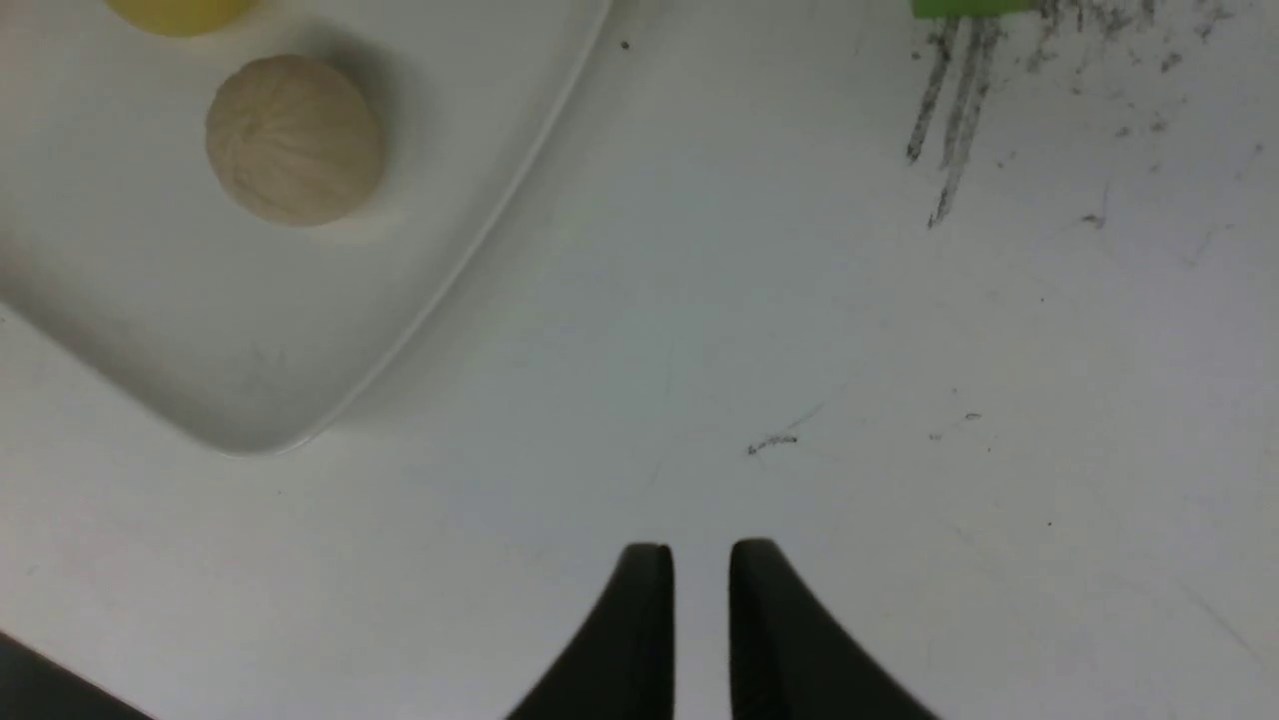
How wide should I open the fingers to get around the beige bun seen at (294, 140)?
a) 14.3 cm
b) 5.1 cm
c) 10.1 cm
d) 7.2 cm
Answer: b) 5.1 cm
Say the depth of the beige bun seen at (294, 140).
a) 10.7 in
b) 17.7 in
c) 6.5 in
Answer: a) 10.7 in
